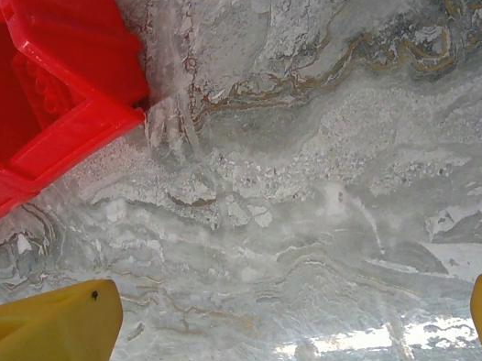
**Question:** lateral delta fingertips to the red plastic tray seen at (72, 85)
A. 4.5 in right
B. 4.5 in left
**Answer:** B.

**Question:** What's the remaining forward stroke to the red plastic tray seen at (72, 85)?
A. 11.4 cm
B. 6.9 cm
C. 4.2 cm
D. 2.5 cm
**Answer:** A.

